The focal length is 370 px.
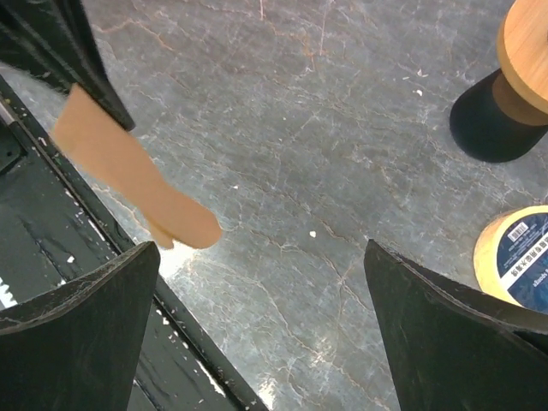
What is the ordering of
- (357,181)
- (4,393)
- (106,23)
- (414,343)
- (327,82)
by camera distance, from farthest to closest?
(106,23) > (327,82) > (357,181) > (414,343) > (4,393)

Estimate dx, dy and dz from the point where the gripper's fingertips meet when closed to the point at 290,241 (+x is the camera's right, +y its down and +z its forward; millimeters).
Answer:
(23, 21, 242)

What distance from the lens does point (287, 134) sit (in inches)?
16.51

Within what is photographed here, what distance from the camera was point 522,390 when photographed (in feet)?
0.202

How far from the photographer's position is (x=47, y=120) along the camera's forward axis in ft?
1.448

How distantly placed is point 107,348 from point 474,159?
40.8cm

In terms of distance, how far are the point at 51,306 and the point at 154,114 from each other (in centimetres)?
38.7

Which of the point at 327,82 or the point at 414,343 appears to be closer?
the point at 414,343

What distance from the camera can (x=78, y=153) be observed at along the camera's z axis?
16.3cm

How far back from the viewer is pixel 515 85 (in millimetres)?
272

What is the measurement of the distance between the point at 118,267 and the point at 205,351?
29.6 cm

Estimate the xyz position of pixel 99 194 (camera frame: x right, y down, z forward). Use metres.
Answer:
(-0.199, -0.012, 0.416)

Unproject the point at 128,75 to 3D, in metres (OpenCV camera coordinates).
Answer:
(-0.179, -0.160, 0.450)

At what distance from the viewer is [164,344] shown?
37.3cm

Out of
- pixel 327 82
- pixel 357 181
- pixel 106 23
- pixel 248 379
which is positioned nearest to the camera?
pixel 248 379

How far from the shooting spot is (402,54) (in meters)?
0.434

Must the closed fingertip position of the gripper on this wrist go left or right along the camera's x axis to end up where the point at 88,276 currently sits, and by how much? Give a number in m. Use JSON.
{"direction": "left", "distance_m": 0.048}

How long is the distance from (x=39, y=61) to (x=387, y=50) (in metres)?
0.386

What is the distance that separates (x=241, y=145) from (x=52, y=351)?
0.359m

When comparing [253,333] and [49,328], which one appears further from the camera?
[253,333]

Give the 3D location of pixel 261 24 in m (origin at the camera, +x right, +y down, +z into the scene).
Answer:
(-0.016, -0.224, 0.455)

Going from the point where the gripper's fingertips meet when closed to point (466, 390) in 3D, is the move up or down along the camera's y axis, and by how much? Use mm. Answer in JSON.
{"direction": "down", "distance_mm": 21}

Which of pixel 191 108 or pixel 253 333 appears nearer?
pixel 253 333

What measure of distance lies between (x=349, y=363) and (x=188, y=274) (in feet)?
0.608

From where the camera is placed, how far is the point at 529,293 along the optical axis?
32.8 centimetres

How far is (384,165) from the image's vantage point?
1.326 ft

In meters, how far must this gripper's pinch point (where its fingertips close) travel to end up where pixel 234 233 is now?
0.251
